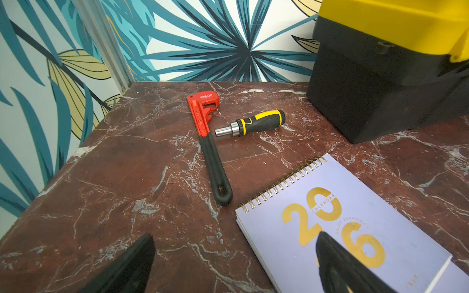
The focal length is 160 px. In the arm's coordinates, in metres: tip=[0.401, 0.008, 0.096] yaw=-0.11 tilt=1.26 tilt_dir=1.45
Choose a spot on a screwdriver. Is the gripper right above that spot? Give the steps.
Screwdriver: at (256, 123)
Going straight down, the gripper lands at: (232, 271)
Gap right in the image ~ 0.037 m
Gap up in the image ~ 0.176 m
Image right, in the arm's axes = (cos(yaw), sin(yaw)) = (cos(-0.11), sin(-0.11)) = (0.994, -0.110)
Image up, in the arm's axes = (-sin(yaw), cos(yaw)) = (0.110, 0.994)
Move = gap right * image right + gap up * image up = 0.037 * (0.994, -0.110) + 0.176 * (0.110, 0.994) = (0.056, 0.171) m
New position = tip + move = (0.401, 0.008) + (0.056, 0.171) = (0.457, 0.179) m
Length of the move = sqrt(0.056**2 + 0.171**2) = 0.180 m
Lined up (within 0.02 m)? 0.180 >= 0.02, so no
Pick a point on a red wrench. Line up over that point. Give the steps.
Red wrench: at (203, 122)
Going straight down, the gripper lands at: (232, 271)
Gap right in the image ~ -0.049 m
Gap up in the image ~ 0.186 m
Image right, in the arm's axes = (cos(yaw), sin(yaw)) = (cos(-0.11), sin(-0.11)) = (0.994, -0.110)
Image up, in the arm's axes = (-sin(yaw), cos(yaw)) = (0.110, 0.994)
Move = gap right * image right + gap up * image up = -0.049 * (0.994, -0.110) + 0.186 * (0.110, 0.994) = (-0.028, 0.190) m
New position = tip + move = (0.401, 0.008) + (-0.028, 0.190) = (0.373, 0.198) m
Length of the move = sqrt((-0.028)**2 + 0.190**2) = 0.192 m
Already lined up (within 0.02 m)? 0.192 >= 0.02, so no
